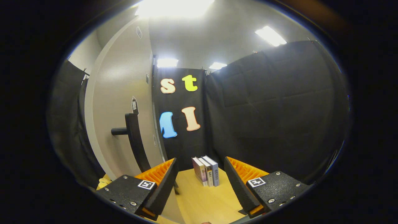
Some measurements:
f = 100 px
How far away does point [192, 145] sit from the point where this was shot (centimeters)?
approximately 109.2 centimeters

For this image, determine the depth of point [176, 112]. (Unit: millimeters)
approximately 1081 millimeters

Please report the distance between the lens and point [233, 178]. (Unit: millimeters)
approximately 95 millimeters

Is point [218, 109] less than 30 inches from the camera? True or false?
false

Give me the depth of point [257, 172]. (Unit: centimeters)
approximately 8.5 centimeters

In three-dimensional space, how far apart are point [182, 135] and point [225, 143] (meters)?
approximately 0.472 meters

